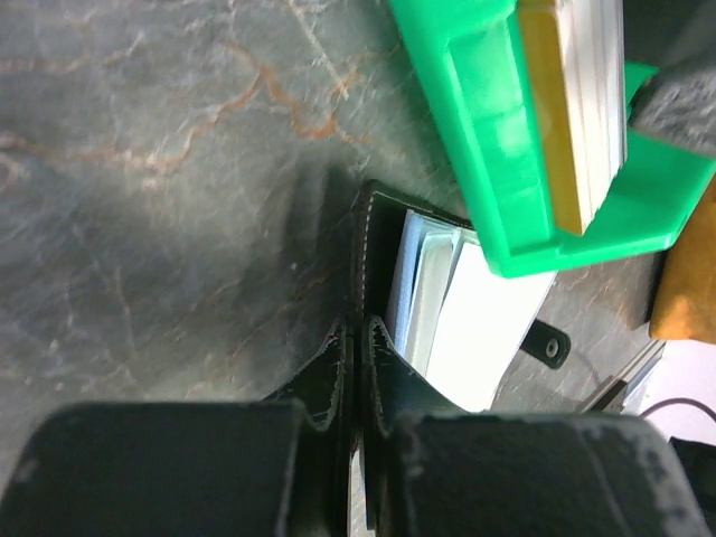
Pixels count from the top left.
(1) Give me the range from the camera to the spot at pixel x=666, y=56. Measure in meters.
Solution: Approximately 0.155 m
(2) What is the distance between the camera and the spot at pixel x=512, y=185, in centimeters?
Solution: Approximately 15.2 cm
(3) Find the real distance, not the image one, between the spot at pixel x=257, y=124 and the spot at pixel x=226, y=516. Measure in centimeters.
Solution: Approximately 11.2 cm
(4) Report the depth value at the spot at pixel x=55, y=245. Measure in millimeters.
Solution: Approximately 99 mm
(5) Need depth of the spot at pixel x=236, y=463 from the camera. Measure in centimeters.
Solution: Approximately 3.1 cm
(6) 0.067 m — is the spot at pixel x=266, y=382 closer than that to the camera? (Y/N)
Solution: N
